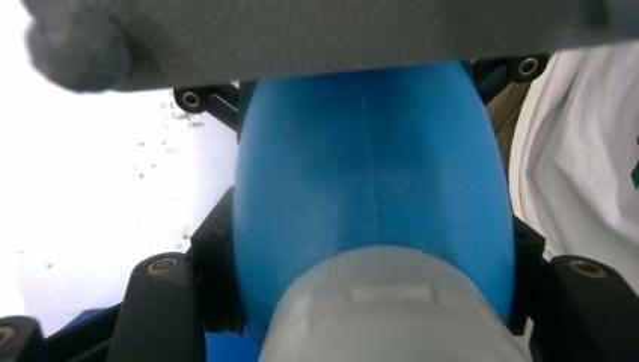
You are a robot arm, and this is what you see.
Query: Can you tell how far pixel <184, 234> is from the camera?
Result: Looking through the camera, pixel <184, 234> is about 34.1 centimeters away.
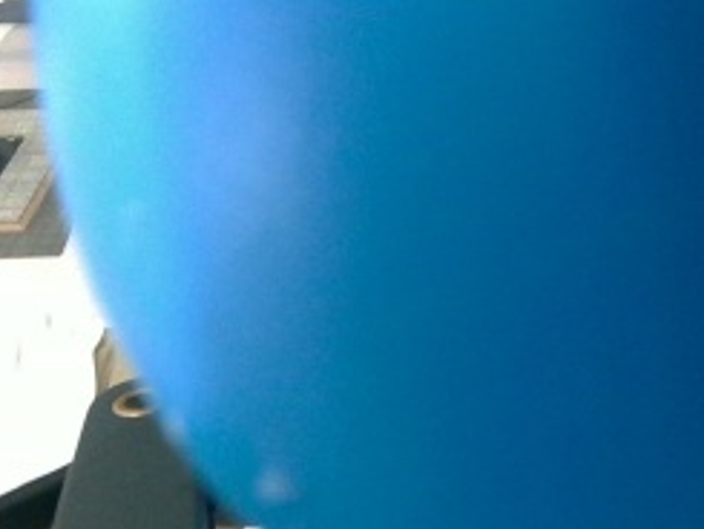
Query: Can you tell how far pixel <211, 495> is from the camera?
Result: Looking through the camera, pixel <211, 495> is about 6.9 centimeters away.
